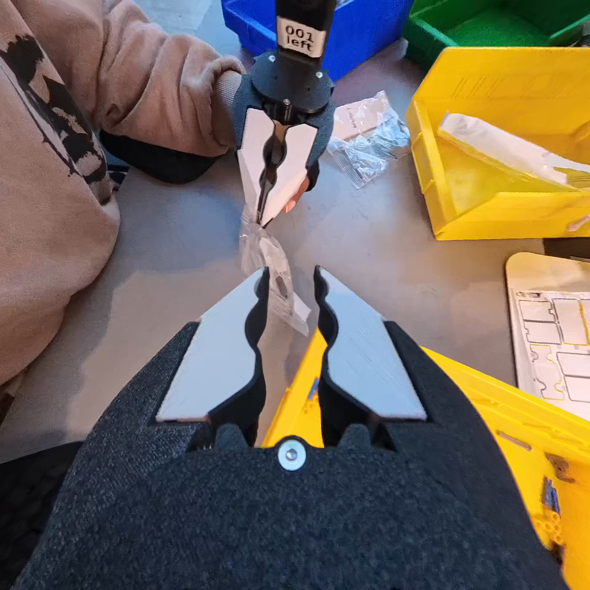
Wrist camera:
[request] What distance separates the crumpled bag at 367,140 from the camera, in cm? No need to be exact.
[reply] It's roughly 37 centimeters from the lens.
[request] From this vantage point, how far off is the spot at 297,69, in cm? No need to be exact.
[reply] Maybe 22 centimeters.
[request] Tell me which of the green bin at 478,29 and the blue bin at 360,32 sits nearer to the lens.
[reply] The blue bin is closer.
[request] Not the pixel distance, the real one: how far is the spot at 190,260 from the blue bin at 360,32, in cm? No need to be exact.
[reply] ~42 centimeters
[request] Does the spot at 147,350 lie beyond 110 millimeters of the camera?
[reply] yes
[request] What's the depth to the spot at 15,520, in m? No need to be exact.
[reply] Depth: 0.21 meters.
